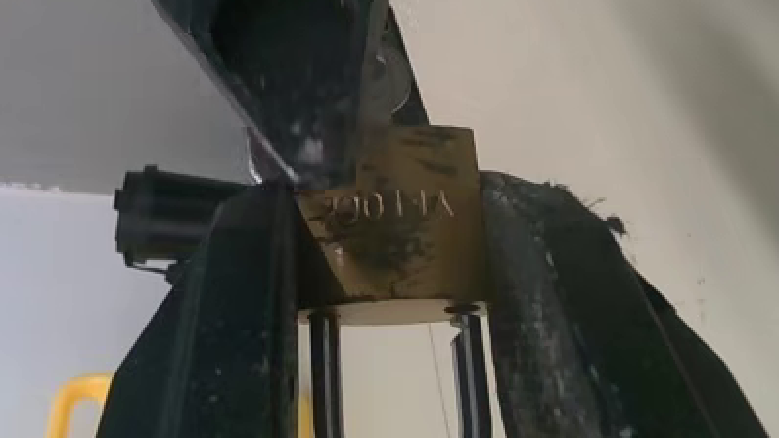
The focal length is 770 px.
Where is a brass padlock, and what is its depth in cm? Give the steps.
Position in the image: (400, 235)
Edge pixels: (392, 127), (395, 321)
Apparent size = √((395 - 392)² + (321 - 127)²) = 194 px
Actual size ≈ 2.4 cm
Depth = focal length × actual size / apparent size = 770 × 2.4 / 194 = 9.5 cm
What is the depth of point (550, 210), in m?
0.080
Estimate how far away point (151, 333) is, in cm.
7.1
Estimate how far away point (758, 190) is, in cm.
17.4
